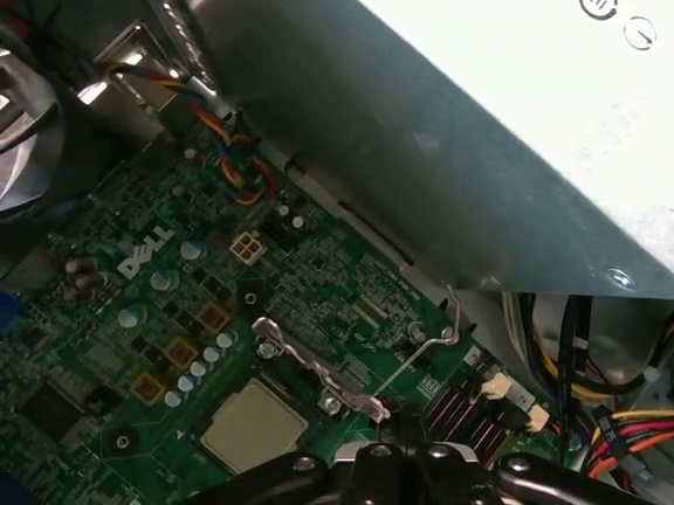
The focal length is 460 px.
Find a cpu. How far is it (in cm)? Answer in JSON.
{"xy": [252, 424], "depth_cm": 18.7}
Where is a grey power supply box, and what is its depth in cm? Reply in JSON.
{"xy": [492, 118], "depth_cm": 6.9}
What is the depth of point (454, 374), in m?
0.204
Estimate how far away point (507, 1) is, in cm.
7.0
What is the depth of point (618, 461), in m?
0.165
